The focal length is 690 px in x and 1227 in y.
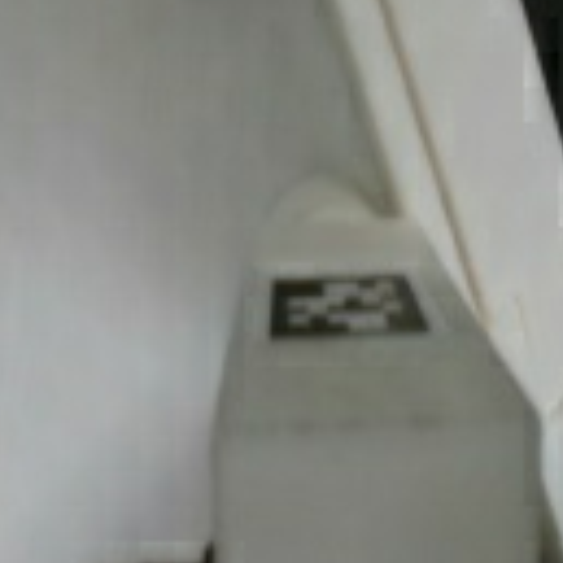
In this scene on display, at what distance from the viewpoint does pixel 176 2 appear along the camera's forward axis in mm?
143

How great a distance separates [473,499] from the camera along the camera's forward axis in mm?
59

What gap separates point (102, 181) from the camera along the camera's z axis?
148mm

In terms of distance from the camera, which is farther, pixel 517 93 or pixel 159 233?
pixel 159 233

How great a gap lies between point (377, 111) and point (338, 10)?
12 mm

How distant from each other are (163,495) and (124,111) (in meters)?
0.05

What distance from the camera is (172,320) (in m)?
0.15

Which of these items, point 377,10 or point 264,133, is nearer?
point 377,10

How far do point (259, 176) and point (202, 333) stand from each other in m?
0.02

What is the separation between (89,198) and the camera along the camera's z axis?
14.8cm

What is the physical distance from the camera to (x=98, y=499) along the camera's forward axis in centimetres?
15.6

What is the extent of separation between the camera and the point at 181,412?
0.506 ft

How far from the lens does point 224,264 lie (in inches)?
5.91

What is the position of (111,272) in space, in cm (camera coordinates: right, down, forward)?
(-3.6, -0.1, 15.0)

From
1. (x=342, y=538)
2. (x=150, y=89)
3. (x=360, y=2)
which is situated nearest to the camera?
(x=342, y=538)

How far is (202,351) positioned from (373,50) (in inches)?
2.25

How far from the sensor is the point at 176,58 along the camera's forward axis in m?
0.14

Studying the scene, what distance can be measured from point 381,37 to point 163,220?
55 mm

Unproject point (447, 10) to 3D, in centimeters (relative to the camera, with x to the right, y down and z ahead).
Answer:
(2.9, -2.6, 11.8)

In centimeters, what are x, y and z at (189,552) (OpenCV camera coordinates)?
(-2.1, 3.4, 15.8)

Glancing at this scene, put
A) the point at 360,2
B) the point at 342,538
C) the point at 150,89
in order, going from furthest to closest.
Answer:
the point at 150,89 > the point at 360,2 > the point at 342,538

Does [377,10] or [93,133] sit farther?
[93,133]
